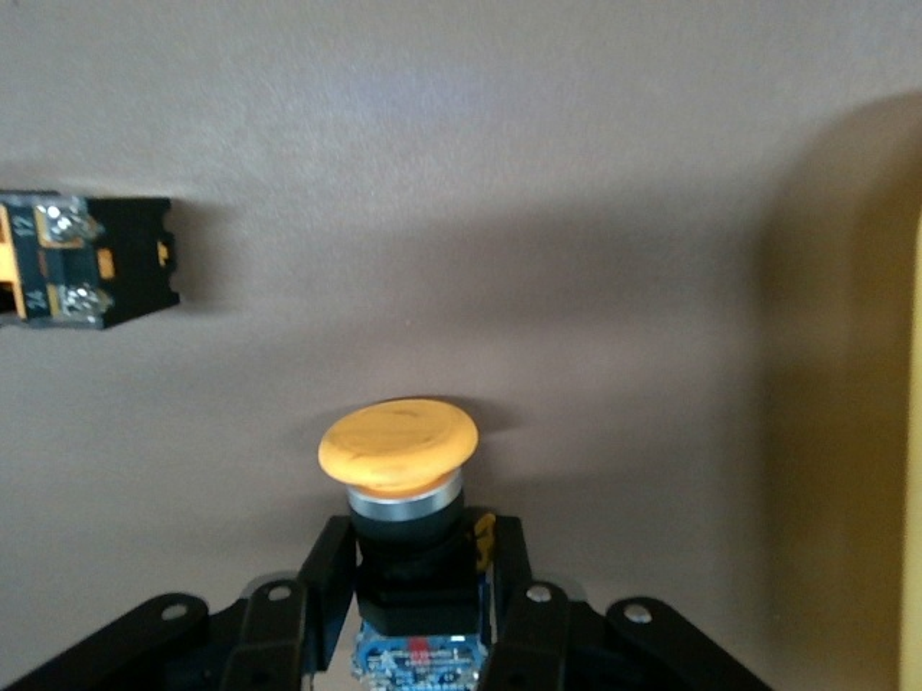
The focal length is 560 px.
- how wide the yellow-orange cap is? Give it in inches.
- Roughly 1.5 inches.
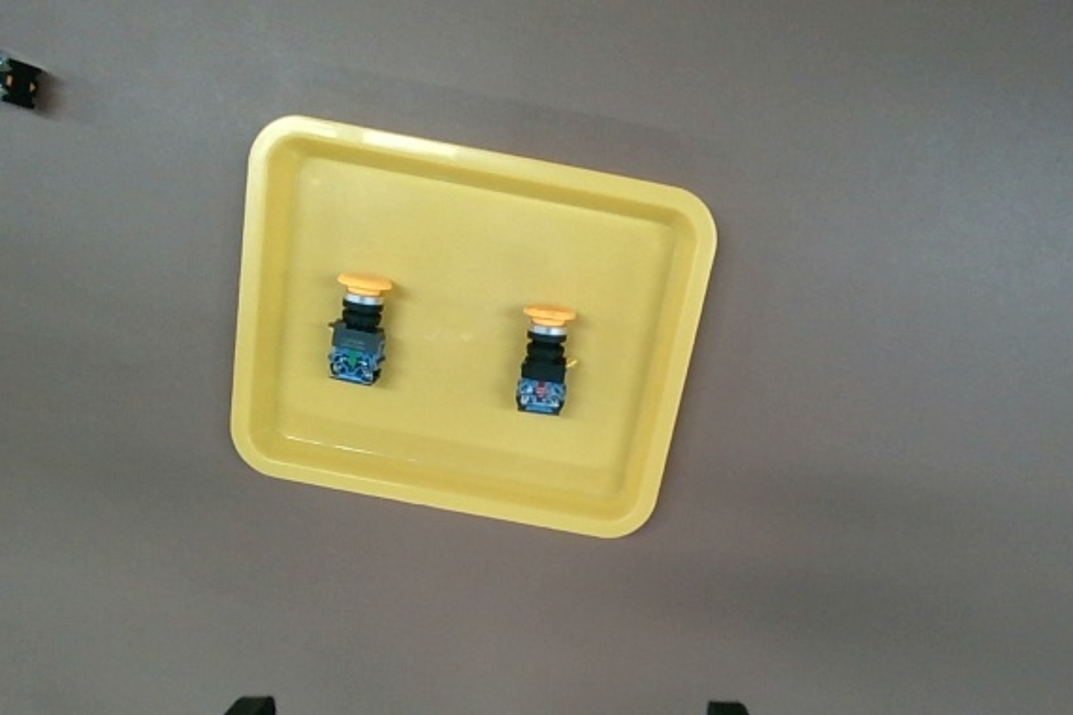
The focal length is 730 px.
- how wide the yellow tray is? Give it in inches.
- Roughly 13.1 inches.
